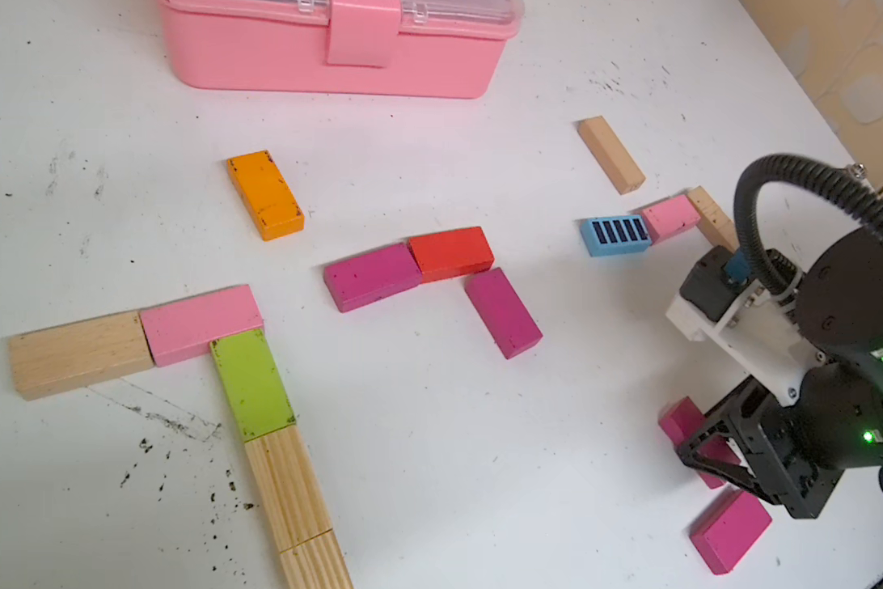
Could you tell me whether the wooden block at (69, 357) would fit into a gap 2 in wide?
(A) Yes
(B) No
(A)
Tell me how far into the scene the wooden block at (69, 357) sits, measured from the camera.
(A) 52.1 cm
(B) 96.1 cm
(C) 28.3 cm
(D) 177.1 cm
(C)
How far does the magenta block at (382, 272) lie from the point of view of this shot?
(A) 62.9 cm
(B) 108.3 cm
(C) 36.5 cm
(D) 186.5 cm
(C)
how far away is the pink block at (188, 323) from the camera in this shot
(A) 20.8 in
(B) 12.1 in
(B)
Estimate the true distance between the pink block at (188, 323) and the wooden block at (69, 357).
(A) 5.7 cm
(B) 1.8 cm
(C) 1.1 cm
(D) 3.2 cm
(A)
